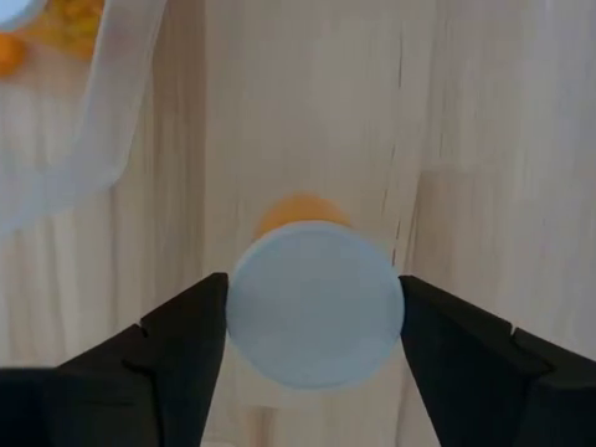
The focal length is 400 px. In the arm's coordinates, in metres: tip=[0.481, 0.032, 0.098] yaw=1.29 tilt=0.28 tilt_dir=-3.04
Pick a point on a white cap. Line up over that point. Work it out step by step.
White cap: pixel (314, 304)
Going straight down, the gripper lands at: (320, 297)
Gap right in the picture ≈ -0.001 m
Gap up in the picture ≈ 0.001 m
Picture right, in the arm's axes = (cos(yaw), sin(yaw)) = (cos(1.29), sin(1.29)) = (0.277, 0.961)
Picture up, in the arm's axes = (-sin(yaw), cos(yaw)) = (-0.961, 0.277)
Move = gap right × picture right + gap up × picture up = -0.001 × (0.277, 0.961) + 0.001 × (-0.961, 0.277) = (-0.001, -0.001) m
Goal = tip + move = (0.481, 0.032) + (-0.001, -0.001) = (0.480, 0.031) m
Distance to move = √((-0.001)² + (-0.001)²) = 0.001 m
Lined up to begin with (within 0.02 m)? 0.001 < 0.02, so yes
